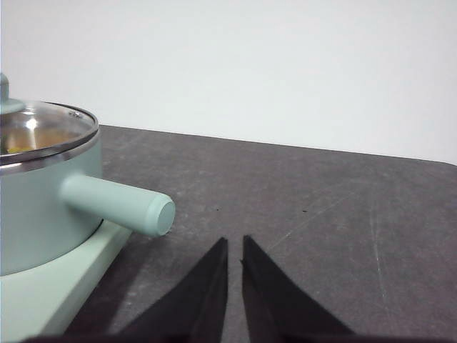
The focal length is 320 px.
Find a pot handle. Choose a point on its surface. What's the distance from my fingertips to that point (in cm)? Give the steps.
Where the fingertips would meet: at (236, 247), depth ≈ 12.3 cm
Pot handle: at (145, 211), depth ≈ 21.7 cm
Ahead = object depth - fingertip depth = 21.7 - 12.3 = 9.4 cm
Right of the fingertips ≈ -6.1 cm
Down from the fingertips ≈ -0.2 cm
Straight-line distance = √(ahead² + right² + down²) = √(9.4² + (-6.1)² + (-0.2)²) = 11.2 cm
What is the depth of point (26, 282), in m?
0.232
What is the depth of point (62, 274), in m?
0.242
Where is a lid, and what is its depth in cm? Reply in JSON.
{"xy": [66, 124], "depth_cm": 30.2}
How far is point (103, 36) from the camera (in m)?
0.697
